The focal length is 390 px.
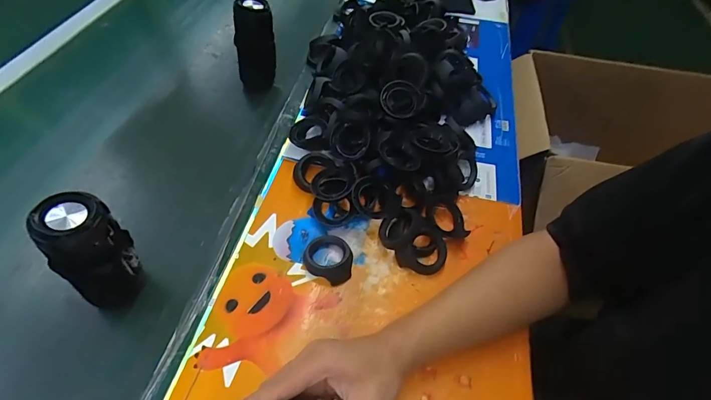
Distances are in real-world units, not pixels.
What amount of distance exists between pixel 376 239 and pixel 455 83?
0.32 metres

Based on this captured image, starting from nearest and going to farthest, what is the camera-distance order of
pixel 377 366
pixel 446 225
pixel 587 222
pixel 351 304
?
pixel 377 366 → pixel 587 222 → pixel 351 304 → pixel 446 225

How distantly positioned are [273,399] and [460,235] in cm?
30.9

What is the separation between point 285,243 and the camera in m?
0.51

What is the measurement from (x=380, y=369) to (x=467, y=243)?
9.40 inches

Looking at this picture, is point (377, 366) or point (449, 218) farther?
point (449, 218)

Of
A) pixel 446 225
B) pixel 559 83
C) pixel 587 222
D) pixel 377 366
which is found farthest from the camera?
pixel 559 83

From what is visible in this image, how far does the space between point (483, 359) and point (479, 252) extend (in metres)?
0.14

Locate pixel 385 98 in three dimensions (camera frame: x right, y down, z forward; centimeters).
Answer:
(4.6, -15.6, 59.6)

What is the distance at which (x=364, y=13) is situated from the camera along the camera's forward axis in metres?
0.70

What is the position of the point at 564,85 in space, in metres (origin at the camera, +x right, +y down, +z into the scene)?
(0.546, -0.298, 1.009)

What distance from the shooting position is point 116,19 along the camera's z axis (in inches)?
41.89

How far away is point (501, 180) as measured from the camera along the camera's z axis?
606 millimetres

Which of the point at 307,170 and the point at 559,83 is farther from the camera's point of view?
the point at 559,83

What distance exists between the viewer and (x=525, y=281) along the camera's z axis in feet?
1.37

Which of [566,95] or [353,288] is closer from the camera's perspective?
[353,288]

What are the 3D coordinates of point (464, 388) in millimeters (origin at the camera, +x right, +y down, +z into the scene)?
(117, 203, 416)

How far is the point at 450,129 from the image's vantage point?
587 millimetres

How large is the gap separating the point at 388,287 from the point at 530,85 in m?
0.78

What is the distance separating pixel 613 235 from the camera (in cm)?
35.7

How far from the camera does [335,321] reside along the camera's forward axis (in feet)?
1.49

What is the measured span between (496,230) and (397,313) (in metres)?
0.19

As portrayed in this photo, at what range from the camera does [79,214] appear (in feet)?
1.22
